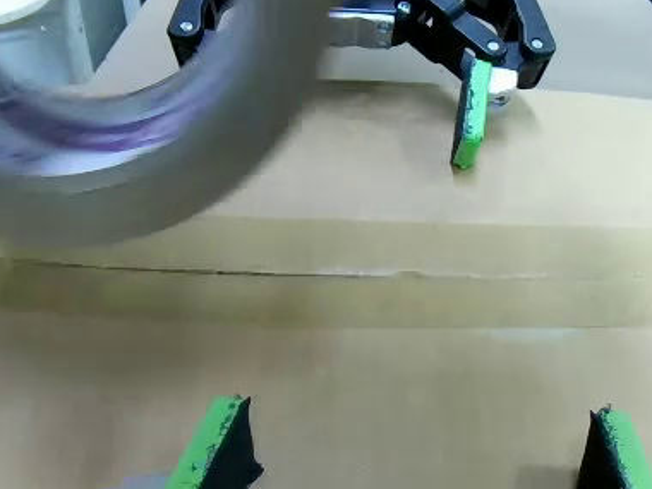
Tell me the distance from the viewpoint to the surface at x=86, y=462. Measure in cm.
Its depth is about 14.7 cm.
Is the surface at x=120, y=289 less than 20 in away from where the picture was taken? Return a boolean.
True
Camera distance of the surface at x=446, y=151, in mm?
The camera is 239 mm from the surface at x=446, y=151.
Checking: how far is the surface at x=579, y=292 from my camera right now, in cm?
It's 18.3 cm away.
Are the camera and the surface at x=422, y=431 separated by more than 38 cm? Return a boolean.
False
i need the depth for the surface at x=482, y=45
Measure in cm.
22.6 cm.
